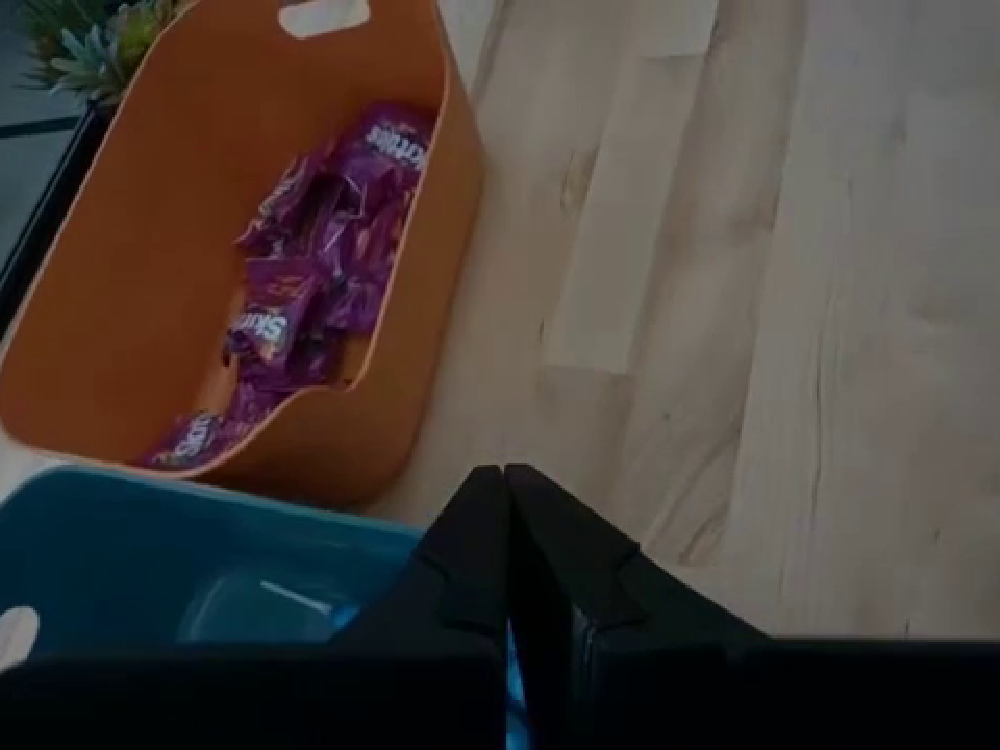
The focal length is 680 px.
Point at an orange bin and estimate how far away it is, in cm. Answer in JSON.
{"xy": [244, 94], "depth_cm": 40.7}
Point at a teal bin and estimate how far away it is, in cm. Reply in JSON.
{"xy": [146, 563], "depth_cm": 32.9}
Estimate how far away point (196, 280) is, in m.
0.409
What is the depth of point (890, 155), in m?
0.293
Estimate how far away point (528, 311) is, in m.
0.344
